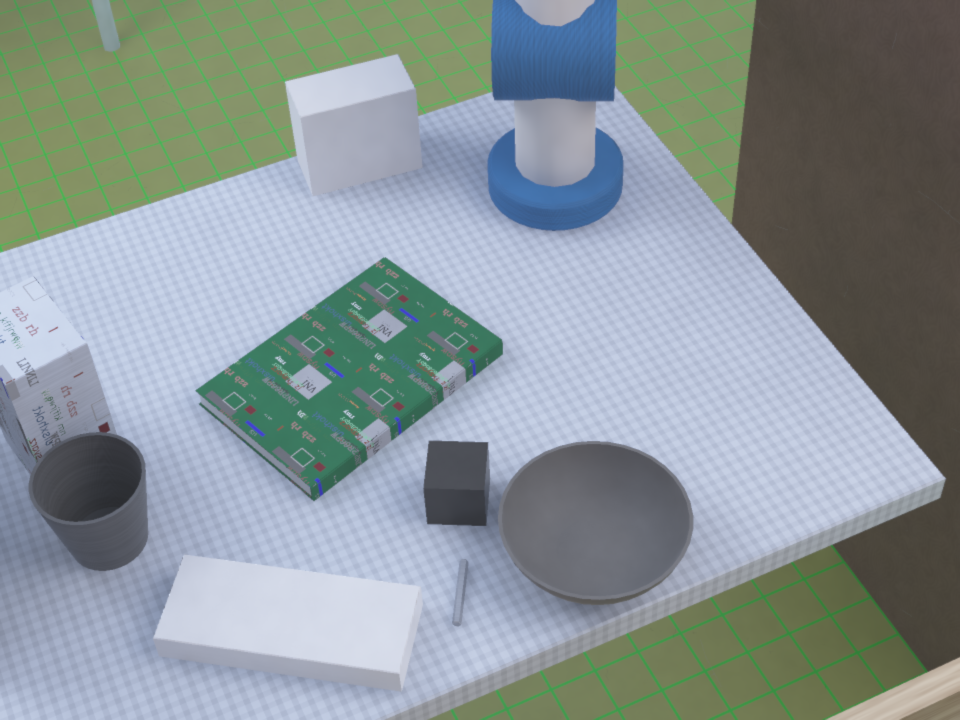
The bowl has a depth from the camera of 1.3m.
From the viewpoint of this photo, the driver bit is 1.2m away.
